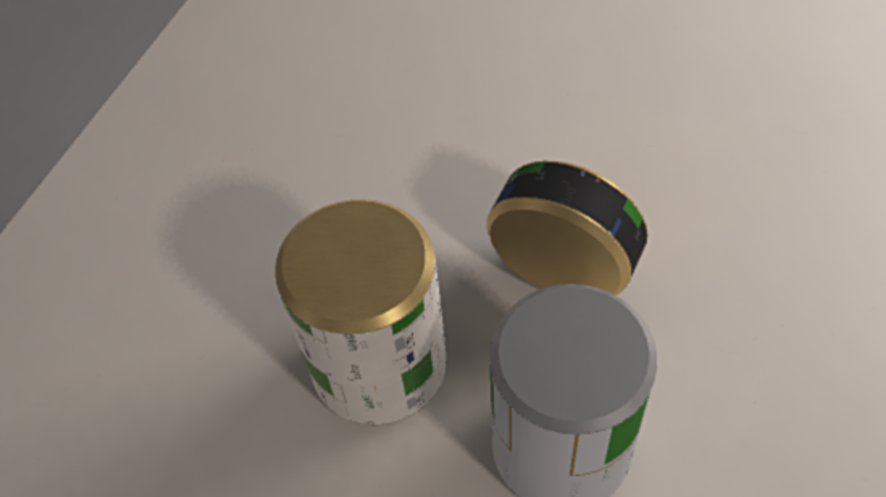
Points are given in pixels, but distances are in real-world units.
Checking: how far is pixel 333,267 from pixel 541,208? 11.5 centimeters
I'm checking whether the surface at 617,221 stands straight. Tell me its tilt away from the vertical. 48°
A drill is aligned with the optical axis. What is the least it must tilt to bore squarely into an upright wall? 56°
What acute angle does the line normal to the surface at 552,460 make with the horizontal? 0°
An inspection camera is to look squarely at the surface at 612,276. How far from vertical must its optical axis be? 90°
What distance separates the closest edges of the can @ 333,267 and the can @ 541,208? 4.9 centimeters
